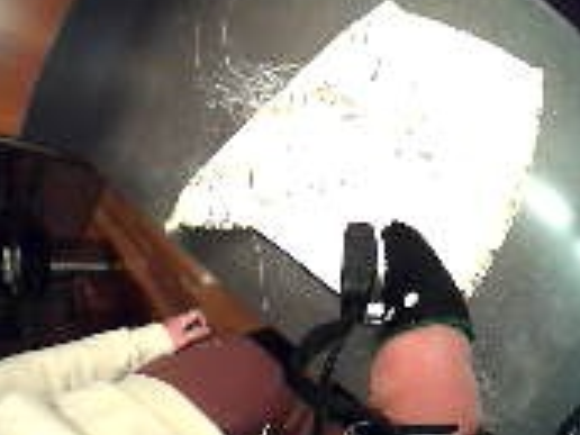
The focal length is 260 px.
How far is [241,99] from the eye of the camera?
0.39 metres

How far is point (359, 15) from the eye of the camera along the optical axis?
32.7 centimetres

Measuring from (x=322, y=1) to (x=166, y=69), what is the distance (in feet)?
1.14

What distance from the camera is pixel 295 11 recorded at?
0.37m

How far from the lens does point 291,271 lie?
328mm

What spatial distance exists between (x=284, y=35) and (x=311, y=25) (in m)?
0.05

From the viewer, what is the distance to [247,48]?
397 mm

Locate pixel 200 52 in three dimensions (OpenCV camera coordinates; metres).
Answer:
(-0.153, -0.331, 0.444)

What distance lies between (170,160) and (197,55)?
0.732ft

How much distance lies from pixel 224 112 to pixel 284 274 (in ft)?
0.89

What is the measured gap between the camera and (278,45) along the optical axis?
374mm

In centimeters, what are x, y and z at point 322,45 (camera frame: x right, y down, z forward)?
(6.1, -24.3, 34.6)

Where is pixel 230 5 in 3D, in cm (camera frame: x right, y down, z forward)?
(-8.3, -42.8, 42.8)

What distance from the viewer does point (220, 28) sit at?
0.43 m

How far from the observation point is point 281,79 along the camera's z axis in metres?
0.37

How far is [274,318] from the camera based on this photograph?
32.6 centimetres
